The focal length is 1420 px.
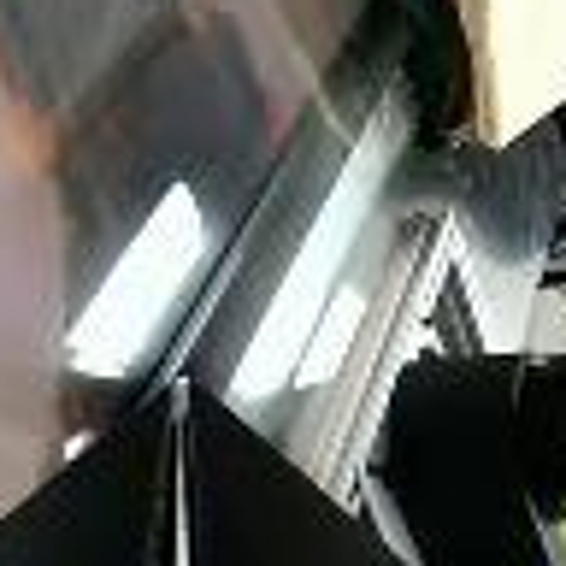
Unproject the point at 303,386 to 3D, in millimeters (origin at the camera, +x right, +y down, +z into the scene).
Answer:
(10, 52, 725)

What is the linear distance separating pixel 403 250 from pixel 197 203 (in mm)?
230

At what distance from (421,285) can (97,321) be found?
0.999ft

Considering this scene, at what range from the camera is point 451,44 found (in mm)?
914

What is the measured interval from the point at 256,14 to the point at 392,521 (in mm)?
279

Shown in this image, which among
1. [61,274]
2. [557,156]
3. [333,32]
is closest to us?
[61,274]

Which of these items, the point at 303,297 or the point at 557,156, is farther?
the point at 557,156

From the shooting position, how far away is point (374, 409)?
759 millimetres

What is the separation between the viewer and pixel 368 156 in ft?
2.746

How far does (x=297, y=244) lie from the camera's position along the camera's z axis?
74.4 cm

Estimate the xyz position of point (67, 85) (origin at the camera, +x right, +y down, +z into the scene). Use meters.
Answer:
(-0.090, -0.083, 0.585)

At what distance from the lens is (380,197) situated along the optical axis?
33.59 inches

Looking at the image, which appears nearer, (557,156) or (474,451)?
(474,451)

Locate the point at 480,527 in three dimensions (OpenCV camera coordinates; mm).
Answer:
(103, 128, 757)

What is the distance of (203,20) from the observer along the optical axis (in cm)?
70.0

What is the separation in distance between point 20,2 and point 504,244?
0.577 meters

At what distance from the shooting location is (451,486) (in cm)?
75.3

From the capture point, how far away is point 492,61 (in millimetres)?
895

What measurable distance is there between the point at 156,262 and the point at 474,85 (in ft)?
1.163

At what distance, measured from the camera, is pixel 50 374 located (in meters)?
0.554

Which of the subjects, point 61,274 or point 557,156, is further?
point 557,156

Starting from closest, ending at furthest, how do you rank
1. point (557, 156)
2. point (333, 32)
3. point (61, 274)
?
point (61, 274), point (333, 32), point (557, 156)

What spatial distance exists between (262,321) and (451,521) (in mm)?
162
